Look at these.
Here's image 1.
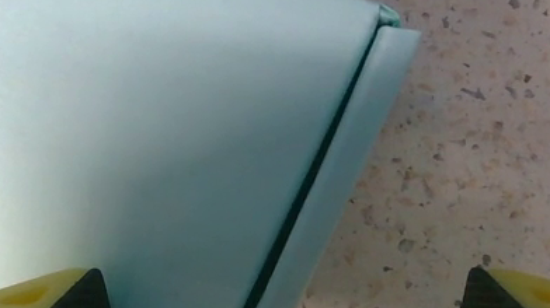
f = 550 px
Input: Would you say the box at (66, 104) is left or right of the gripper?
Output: left
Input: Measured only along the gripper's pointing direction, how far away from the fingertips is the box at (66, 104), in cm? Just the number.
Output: 2
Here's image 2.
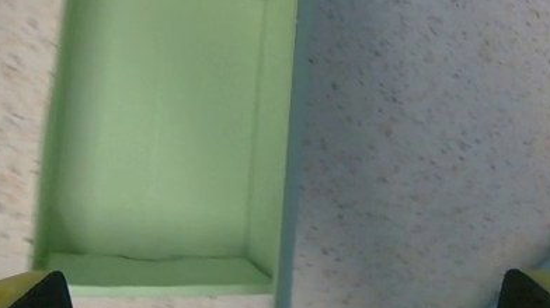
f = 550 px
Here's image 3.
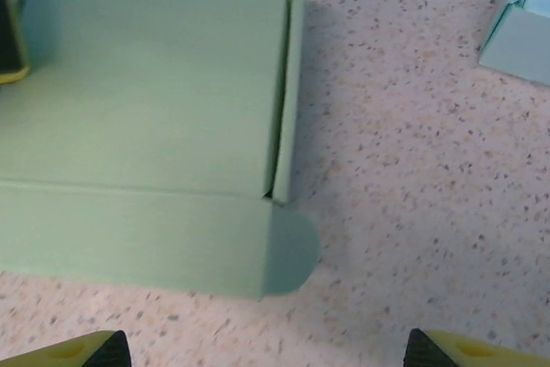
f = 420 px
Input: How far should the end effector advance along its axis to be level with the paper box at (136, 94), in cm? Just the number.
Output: 13
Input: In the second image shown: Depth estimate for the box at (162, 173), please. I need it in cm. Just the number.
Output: 27
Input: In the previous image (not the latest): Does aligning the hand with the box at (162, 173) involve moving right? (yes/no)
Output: No.
